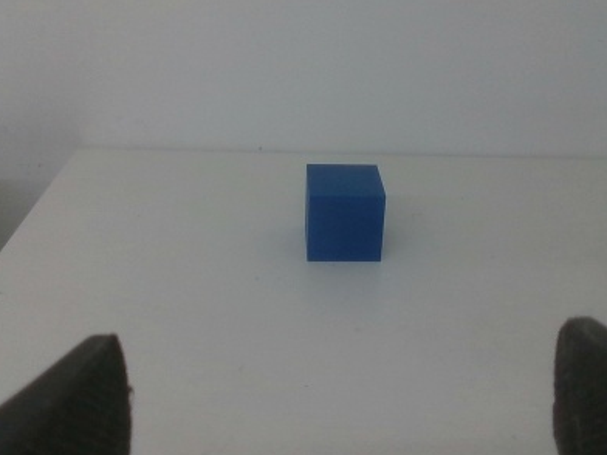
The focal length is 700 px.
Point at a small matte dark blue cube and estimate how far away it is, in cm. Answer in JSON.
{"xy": [344, 191], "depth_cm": 47.3}
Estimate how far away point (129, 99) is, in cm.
62.7
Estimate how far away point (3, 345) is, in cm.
40.2
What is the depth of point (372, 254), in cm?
48.9
